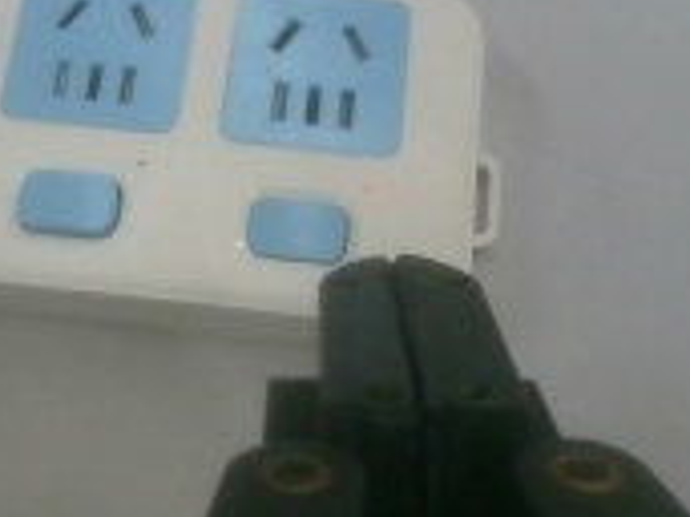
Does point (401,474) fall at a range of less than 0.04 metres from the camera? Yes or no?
no

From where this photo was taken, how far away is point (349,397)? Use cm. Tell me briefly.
From the lens, point (349,397) is about 8.4 centimetres away.

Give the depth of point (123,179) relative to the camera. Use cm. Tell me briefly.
The camera sees point (123,179) at a depth of 16.1 centimetres.

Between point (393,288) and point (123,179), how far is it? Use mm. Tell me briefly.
Point (123,179) and point (393,288) are 66 millimetres apart.

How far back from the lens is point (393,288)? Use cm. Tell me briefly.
Point (393,288) sits 11.8 centimetres from the camera.

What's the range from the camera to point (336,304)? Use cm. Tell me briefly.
Along the camera's viewing axis, point (336,304) is 10.9 centimetres out.

